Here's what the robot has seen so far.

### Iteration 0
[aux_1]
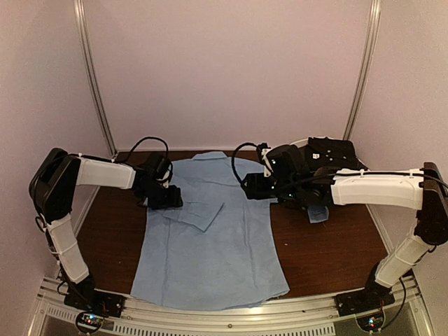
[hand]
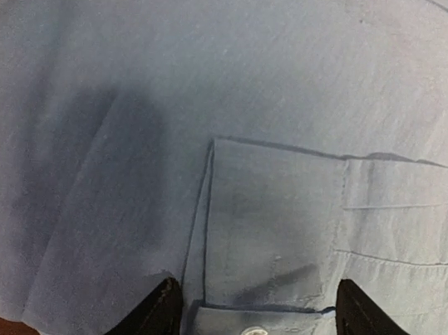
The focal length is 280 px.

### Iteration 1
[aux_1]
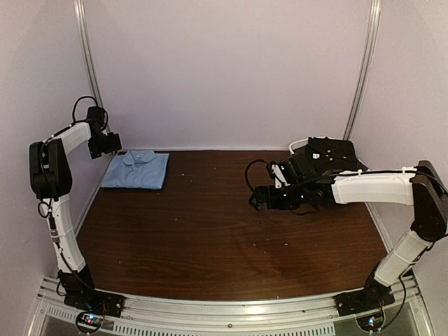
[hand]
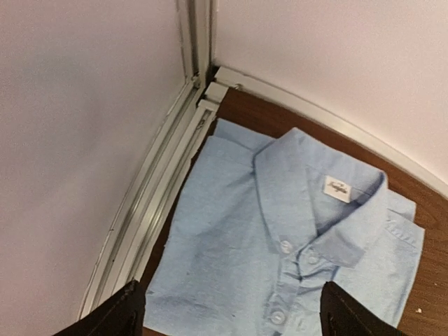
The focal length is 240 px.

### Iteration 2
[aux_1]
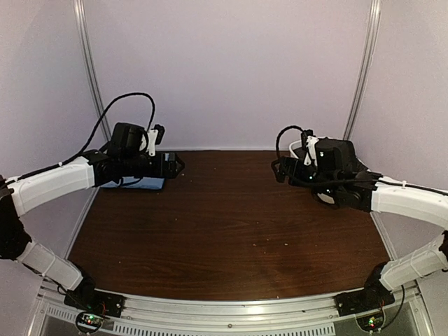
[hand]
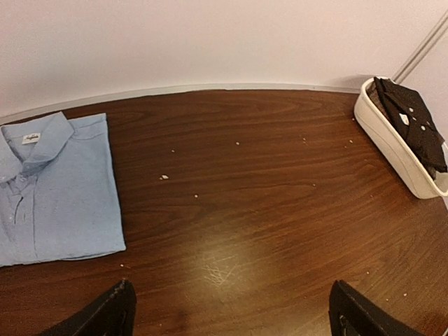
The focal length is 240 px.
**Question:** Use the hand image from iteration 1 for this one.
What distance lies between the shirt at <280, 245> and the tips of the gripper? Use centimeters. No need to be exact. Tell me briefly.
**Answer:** My estimate: 11 cm.

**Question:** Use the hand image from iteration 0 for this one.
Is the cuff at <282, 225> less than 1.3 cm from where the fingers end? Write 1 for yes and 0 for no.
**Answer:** 0

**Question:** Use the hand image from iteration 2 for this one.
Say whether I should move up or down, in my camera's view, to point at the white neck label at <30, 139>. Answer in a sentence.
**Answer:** Camera frame says up.

